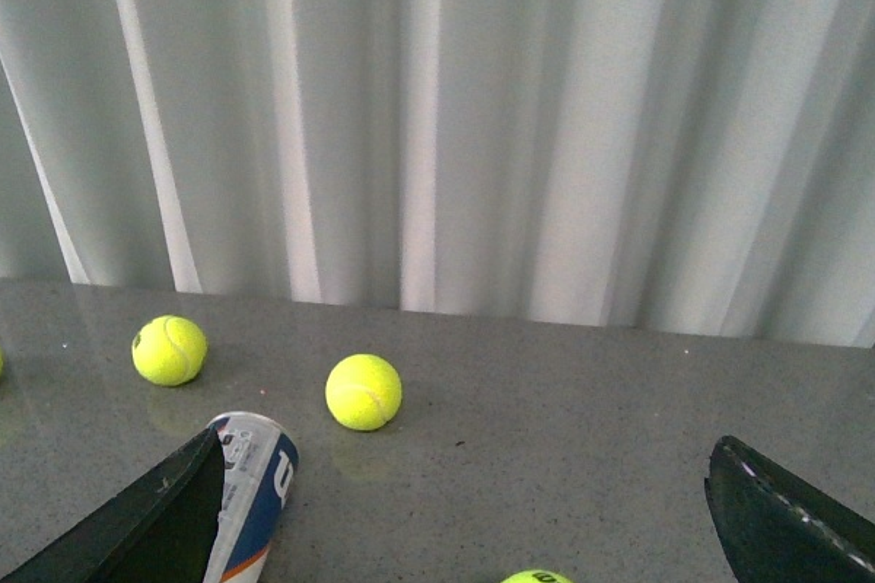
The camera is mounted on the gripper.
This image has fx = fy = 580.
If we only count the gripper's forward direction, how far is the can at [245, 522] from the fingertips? about 17.6cm
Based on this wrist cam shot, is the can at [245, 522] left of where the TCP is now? yes
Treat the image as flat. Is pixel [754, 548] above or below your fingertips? below
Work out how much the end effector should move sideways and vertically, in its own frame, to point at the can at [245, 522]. left 11.2cm, down 22.5cm
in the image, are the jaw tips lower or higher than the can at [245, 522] higher
